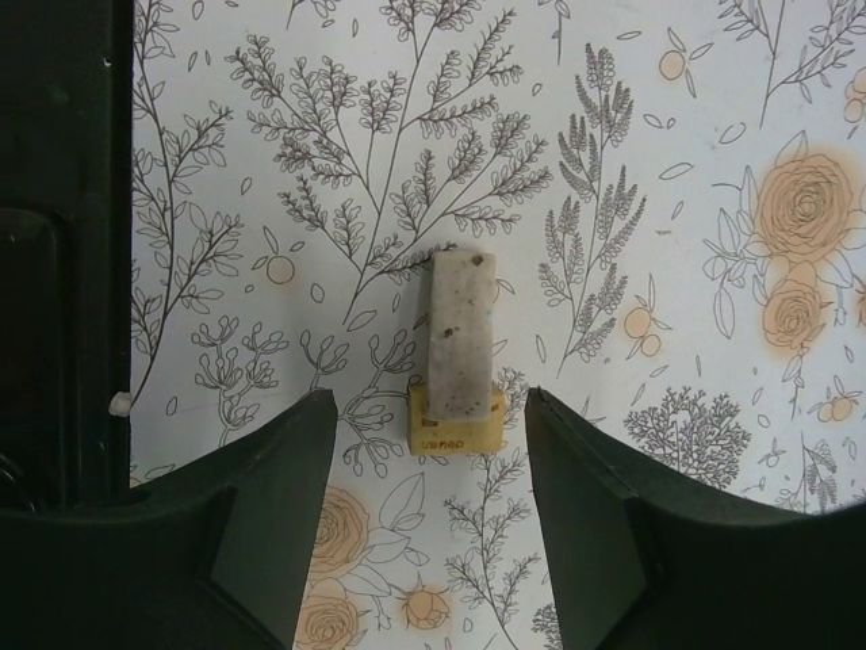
[request] Set the gripper width for the small beige eraser-like block located at (464, 274): how wide is it?
[reply] About 0.8 inches.
[request] What size is the small beige eraser-like block located at (464, 274) along its longest edge?
[reply] Maybe 2.1 inches.
[request] In this picture, how far from the camera is the small beige eraser-like block located at (464, 274)?
[reply] Its depth is about 6.7 inches.
